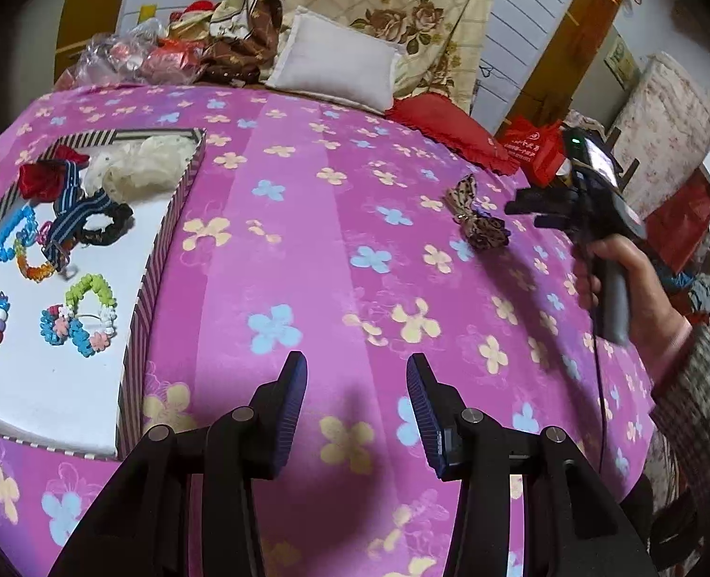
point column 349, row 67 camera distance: 71.2 centimeters.
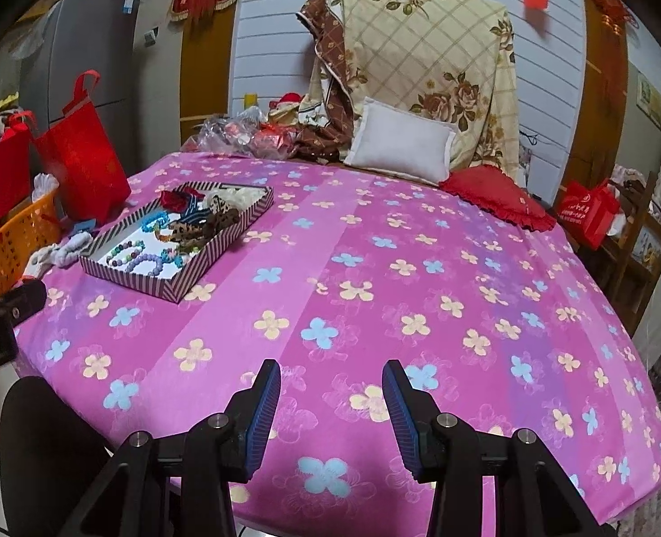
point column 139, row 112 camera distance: 124.5 centimeters.
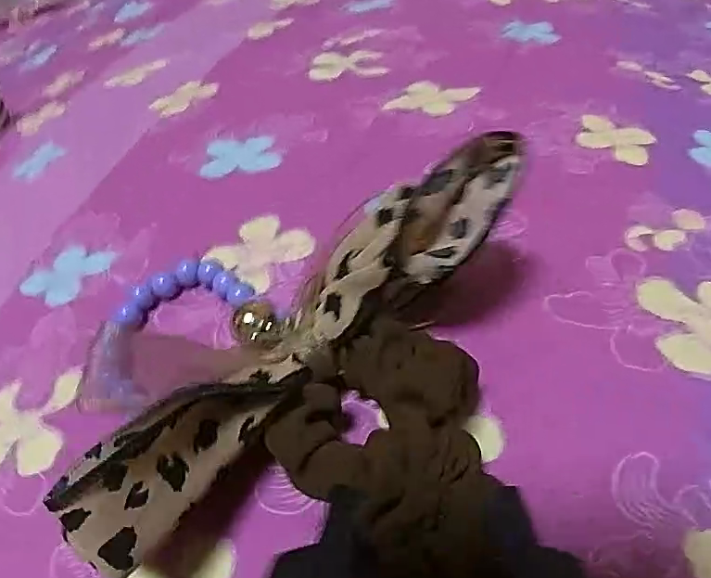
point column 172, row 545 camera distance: 13.0 centimeters.
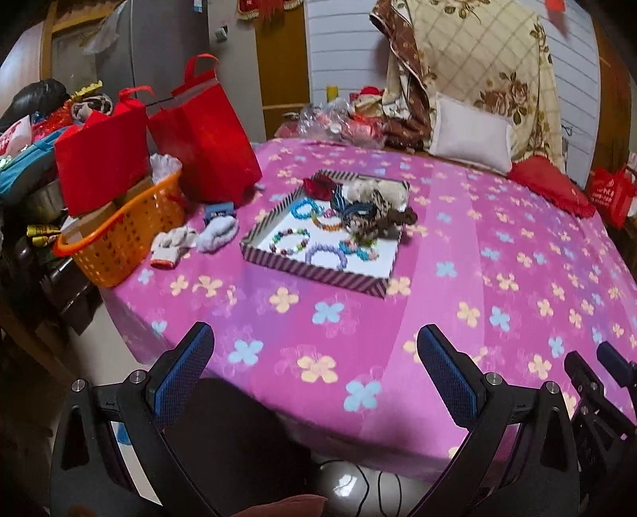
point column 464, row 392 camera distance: 6.3 centimeters.
